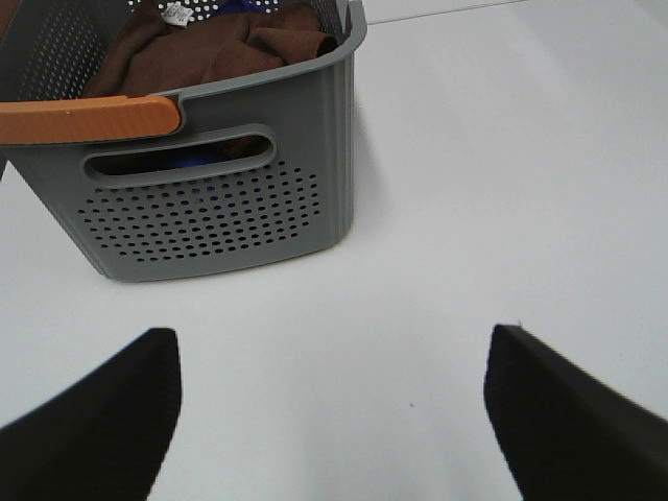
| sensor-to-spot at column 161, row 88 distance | 41.8 cm. |
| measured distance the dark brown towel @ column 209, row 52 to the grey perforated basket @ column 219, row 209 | 14.0 cm. |
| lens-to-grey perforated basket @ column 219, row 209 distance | 37.5 cm. |
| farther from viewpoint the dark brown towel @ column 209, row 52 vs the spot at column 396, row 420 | The dark brown towel @ column 209, row 52. |
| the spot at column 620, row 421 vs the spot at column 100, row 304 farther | The spot at column 100, row 304. |
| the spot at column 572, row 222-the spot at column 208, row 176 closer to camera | The spot at column 208, row 176. |
